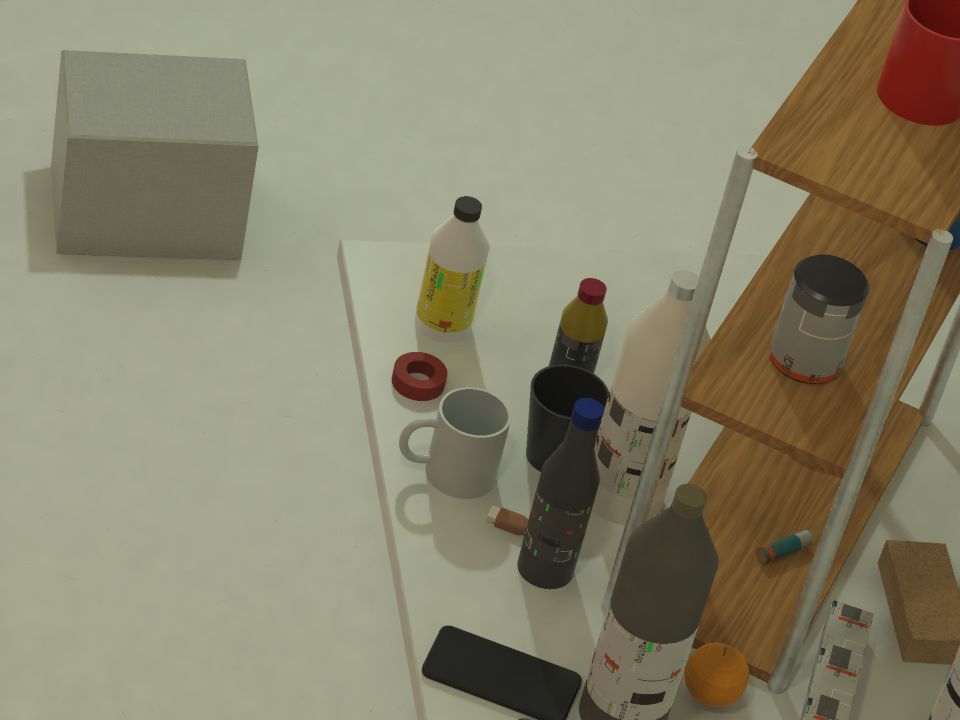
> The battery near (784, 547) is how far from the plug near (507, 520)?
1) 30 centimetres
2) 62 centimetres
1) 30 centimetres
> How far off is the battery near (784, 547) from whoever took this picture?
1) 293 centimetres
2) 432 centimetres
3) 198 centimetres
1) 293 centimetres
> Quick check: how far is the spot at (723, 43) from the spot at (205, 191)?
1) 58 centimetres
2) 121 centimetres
2) 121 centimetres
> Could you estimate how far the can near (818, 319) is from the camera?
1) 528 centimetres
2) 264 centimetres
2) 264 centimetres
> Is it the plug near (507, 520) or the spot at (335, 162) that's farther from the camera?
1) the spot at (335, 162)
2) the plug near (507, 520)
1) the spot at (335, 162)
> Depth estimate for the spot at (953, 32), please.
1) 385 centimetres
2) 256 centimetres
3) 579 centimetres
2) 256 centimetres
